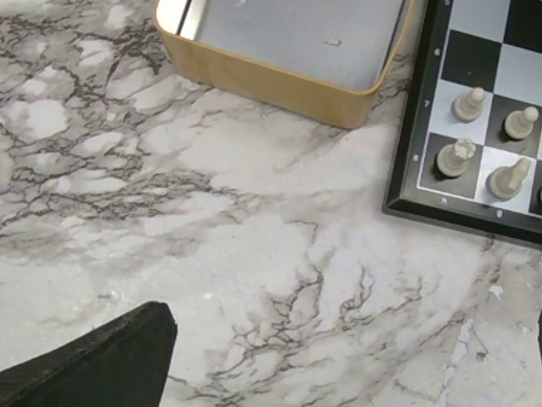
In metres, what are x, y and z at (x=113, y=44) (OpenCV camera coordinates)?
(-0.084, -0.086, 0.363)

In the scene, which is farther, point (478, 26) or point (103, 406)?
point (478, 26)

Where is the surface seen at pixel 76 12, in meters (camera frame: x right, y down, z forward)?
(-0.104, -0.104, 0.367)

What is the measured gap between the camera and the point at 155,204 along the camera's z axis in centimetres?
34.6

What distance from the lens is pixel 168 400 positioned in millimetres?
325

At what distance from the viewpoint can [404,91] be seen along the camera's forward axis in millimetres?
354

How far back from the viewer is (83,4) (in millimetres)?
368

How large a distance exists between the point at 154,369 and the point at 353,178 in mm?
222

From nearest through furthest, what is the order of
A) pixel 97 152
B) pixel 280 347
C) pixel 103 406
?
pixel 103 406 < pixel 280 347 < pixel 97 152

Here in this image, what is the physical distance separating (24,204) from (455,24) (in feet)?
0.829

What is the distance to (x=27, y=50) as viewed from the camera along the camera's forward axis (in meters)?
0.363

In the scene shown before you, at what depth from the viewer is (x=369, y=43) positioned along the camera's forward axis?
14.10 inches

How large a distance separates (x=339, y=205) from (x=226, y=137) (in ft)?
0.237

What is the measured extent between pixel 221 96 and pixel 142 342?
23.7 cm

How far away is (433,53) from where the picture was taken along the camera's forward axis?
342 millimetres

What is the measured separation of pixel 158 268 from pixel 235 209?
5.0 centimetres

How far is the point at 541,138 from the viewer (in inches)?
13.01

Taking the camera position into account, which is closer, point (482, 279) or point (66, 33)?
point (482, 279)

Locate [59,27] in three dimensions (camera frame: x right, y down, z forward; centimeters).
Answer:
(-11.2, -9.5, 36.6)

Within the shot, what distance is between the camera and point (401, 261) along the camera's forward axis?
336 millimetres

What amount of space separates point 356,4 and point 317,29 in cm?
2.8

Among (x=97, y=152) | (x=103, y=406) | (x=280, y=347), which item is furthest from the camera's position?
(x=97, y=152)

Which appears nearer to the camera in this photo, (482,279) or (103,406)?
(103,406)
